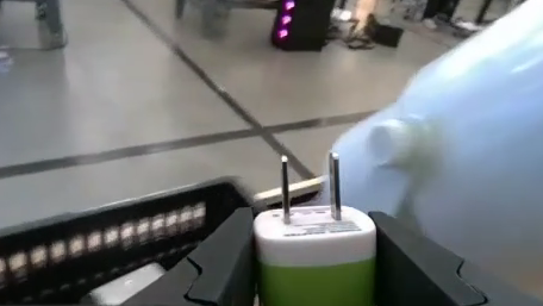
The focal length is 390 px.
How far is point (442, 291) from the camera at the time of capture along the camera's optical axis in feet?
0.206

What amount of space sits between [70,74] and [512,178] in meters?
2.554

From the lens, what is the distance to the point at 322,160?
2041 mm

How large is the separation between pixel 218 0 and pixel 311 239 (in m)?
3.394

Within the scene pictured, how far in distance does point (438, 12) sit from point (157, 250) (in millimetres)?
5143

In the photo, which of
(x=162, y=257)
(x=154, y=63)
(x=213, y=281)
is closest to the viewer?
(x=213, y=281)

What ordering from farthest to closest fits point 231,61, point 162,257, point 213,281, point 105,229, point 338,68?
point 338,68, point 231,61, point 162,257, point 105,229, point 213,281

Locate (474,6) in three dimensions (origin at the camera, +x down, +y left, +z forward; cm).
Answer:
(-172.3, -239.2, 455.8)

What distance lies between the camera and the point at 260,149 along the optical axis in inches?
79.19

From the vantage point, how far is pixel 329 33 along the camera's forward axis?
12.717 ft

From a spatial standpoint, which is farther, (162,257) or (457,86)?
(162,257)

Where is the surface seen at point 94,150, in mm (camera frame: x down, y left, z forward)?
(-10, 790, 1728)

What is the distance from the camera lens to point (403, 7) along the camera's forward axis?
4548mm

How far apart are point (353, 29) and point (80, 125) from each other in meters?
2.958

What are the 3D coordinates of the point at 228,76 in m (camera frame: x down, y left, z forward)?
(-0.530, 0.303, 2.725)

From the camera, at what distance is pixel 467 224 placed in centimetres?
13.3

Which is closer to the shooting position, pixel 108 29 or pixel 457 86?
pixel 457 86

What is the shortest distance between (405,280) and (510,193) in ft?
0.216

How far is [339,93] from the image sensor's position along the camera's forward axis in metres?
2.871

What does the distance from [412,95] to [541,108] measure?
5.4cm

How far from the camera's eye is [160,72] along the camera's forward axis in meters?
2.575

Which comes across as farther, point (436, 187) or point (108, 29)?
point (108, 29)

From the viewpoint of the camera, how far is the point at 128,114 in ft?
6.704
